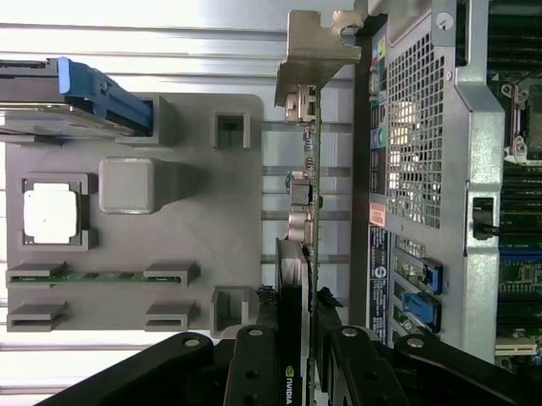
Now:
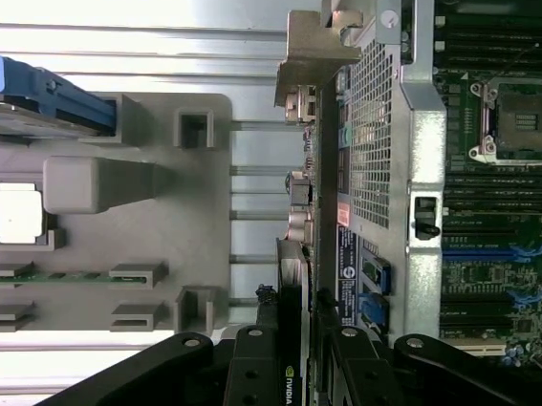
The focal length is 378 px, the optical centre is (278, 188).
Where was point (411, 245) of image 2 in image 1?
[469, 244]
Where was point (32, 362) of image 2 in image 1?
[63, 362]
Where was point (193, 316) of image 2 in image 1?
[226, 316]
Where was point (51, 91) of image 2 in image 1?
[104, 92]
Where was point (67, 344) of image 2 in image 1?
[98, 344]
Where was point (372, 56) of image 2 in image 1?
[416, 58]
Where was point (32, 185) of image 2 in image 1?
[66, 186]
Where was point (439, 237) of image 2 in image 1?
[496, 237]
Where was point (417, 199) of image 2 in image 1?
[475, 199]
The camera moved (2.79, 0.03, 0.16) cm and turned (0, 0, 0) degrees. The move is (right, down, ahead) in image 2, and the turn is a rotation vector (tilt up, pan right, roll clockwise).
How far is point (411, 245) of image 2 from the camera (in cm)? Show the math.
Same point in image 1: (469, 244)
Lens distortion: small
Without the rotation = (469, 244) rotated by (0, 0, 0) degrees = (469, 244)
Disparity in x = 469 - 411 = 58 px
Pixels from centre = 469 - 278 = 191 px
Depth = (focal length · move right - pixels from centre · move ahead) / disparity = (378 · 2.79 - 191 · 0.16) / 58 = (1054.62 - 30.56) / 58 = 1024.06 / 58 = 17.7 cm
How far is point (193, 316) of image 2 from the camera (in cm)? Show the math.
Same point in image 1: (226, 316)
Lens distortion: small
Without the rotation = (226, 316) rotated by (0, 0, 0) degrees = (226, 316)
Disparity in x = 226 - 193 = 33 px
Pixels from centre = 226 - 278 = -52 px
Depth = (focal length · move right - pixels from centre · move ahead) / disparity = (378 · 2.79 - (-52) · 0.16) / 33 = (1054.62 - (-8.32)) / 33 = 1062.94 / 33 = 32.2 cm
